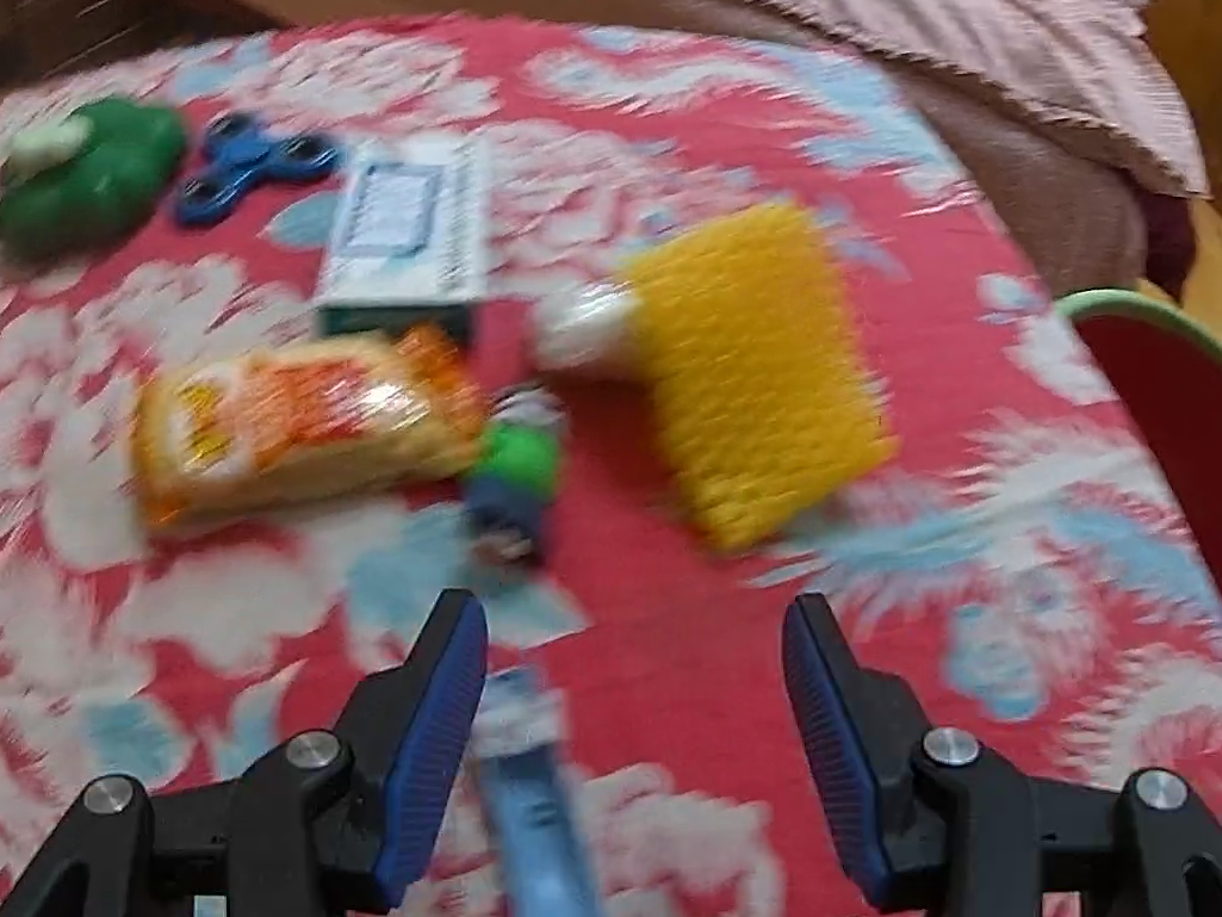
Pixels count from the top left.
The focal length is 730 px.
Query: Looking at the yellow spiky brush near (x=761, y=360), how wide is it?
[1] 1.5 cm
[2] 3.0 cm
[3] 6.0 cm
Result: [3] 6.0 cm
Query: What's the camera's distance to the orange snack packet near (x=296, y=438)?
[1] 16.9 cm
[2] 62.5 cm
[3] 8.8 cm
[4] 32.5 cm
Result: [1] 16.9 cm
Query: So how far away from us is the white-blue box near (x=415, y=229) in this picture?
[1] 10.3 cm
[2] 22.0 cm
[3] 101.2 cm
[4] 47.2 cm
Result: [2] 22.0 cm
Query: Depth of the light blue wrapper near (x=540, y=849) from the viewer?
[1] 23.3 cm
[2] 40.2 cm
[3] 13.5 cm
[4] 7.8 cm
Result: [3] 13.5 cm
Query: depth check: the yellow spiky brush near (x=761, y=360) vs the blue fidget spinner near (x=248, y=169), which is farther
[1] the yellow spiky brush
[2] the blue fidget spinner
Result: [2] the blue fidget spinner
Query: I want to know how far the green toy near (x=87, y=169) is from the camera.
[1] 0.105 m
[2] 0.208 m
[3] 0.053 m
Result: [2] 0.208 m
